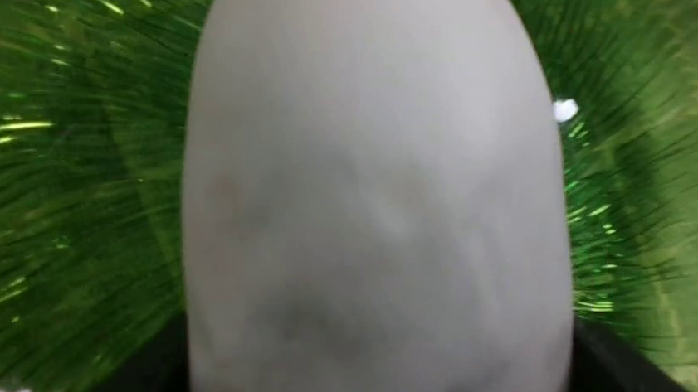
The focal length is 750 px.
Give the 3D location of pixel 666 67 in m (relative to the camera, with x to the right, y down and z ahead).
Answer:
(0.103, -0.042, 0.240)

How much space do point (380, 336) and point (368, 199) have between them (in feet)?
0.053

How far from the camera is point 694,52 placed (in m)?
0.235

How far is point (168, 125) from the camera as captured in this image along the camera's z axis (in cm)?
18.9

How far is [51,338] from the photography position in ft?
0.549

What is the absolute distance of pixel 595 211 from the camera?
24.0 cm

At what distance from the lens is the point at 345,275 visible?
8.8cm

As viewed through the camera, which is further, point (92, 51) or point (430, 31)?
point (92, 51)

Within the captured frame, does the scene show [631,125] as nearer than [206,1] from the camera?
No

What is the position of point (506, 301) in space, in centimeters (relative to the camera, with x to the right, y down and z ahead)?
(2.0, 1.3, 9.4)

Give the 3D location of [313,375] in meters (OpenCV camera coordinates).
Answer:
(-0.004, 0.021, 0.090)

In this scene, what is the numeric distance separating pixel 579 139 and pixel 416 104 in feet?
0.548

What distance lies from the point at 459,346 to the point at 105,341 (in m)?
0.111

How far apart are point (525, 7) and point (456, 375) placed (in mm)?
173

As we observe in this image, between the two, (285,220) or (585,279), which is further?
(585,279)

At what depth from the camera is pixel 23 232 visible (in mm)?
166

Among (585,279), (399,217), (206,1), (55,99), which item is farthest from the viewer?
(585,279)

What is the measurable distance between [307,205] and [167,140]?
10.9 centimetres

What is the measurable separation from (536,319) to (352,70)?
1.58 inches

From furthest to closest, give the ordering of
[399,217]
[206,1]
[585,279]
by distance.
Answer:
[585,279] → [206,1] → [399,217]

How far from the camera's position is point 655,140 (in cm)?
24.2

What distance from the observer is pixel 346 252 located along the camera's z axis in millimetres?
88

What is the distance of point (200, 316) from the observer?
96 millimetres
